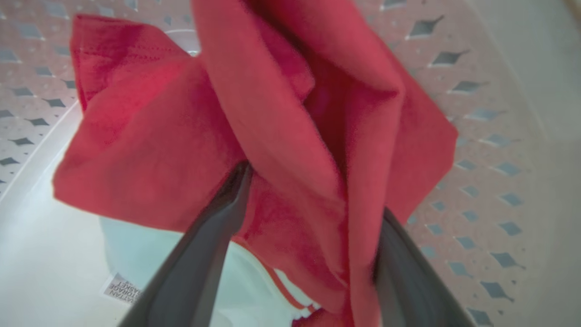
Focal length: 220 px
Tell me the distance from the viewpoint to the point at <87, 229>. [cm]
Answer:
Somewhere near 13.9 cm.
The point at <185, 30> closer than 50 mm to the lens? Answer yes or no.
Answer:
no
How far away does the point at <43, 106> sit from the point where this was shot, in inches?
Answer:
Its depth is about 3.6 in.
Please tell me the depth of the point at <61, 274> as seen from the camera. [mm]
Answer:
The depth is 137 mm.
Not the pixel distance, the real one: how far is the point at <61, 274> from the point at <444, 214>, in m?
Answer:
Estimated: 0.238 m.
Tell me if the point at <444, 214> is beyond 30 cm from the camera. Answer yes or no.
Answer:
no
